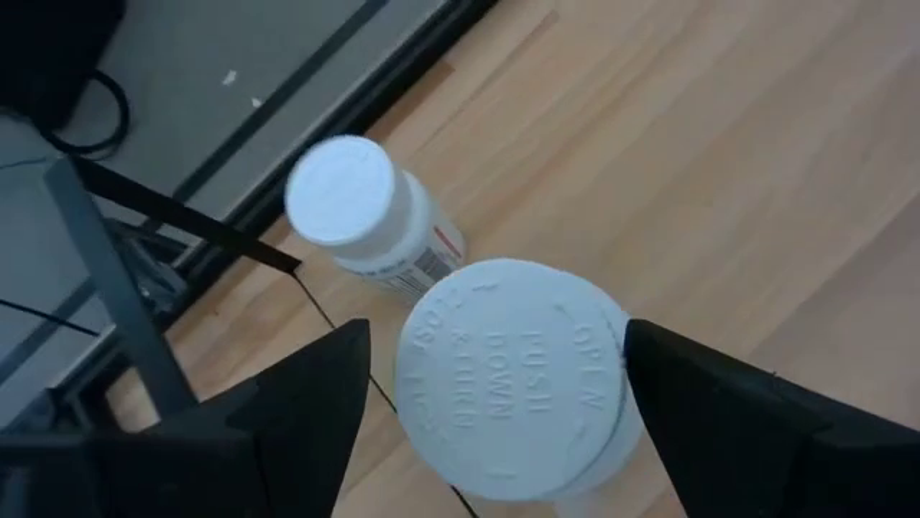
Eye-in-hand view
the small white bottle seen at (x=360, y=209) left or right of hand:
Left.
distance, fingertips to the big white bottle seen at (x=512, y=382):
14 mm.
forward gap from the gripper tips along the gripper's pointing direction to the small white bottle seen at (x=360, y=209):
65 mm.
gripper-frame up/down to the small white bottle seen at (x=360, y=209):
Up: 17 mm.
